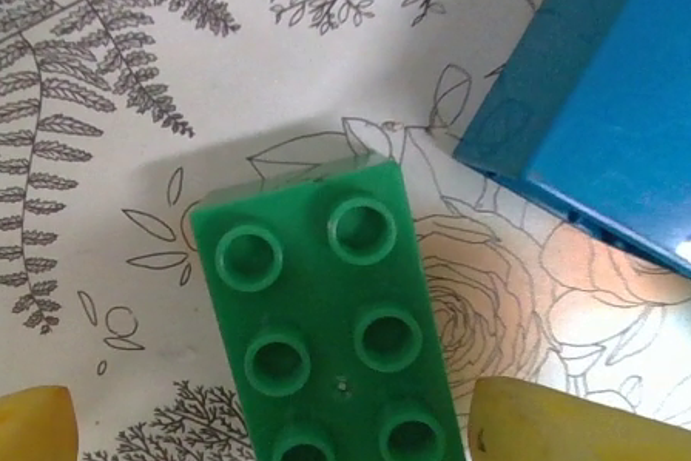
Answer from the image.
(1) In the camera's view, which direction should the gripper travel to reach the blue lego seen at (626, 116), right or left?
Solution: right
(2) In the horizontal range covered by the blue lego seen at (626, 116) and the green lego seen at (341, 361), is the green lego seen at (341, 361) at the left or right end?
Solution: left
